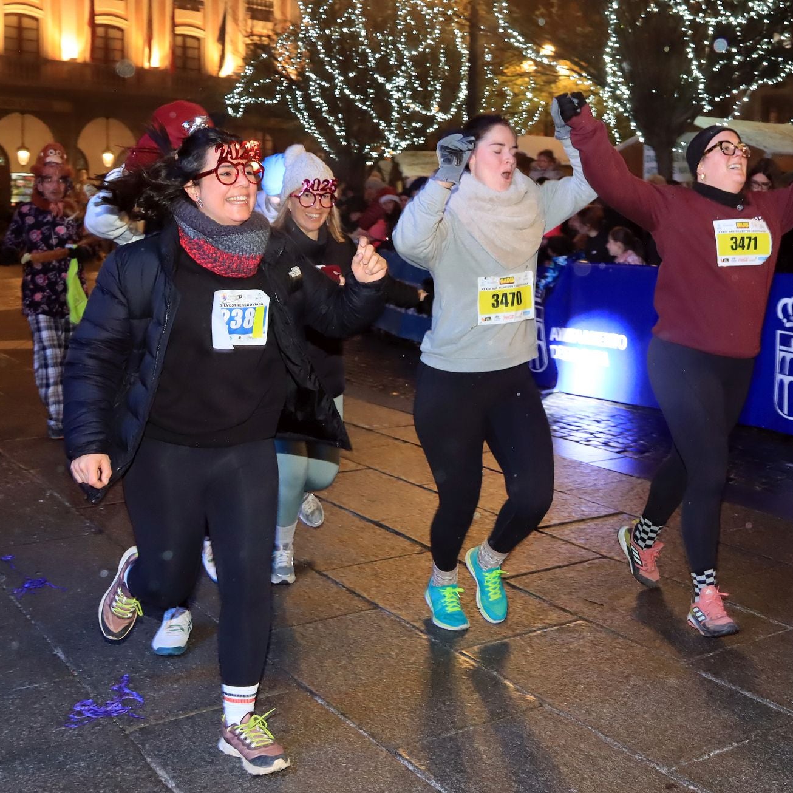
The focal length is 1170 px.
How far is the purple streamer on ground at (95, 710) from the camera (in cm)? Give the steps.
Endpoints: (70, 713), (143, 702)
True size ≈ 24.7 cm
Apparent size = √((143 − 70)² + (713 − 702)²) = 74 px
Distance from the camera = focal length × true size ÷ apparent size = 1170 × 24.7 ÷ 74 = 390.5 cm
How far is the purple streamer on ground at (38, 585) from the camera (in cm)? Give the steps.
Endpoints: (16, 596), (59, 586)
True size ≈ 19.5 cm
Apparent size = √((59 − 16)² + (596 − 586)²) = 44 px
Distance from the camera = focal length × true size ÷ apparent size = 1170 × 19.5 ÷ 44 = 518.5 cm
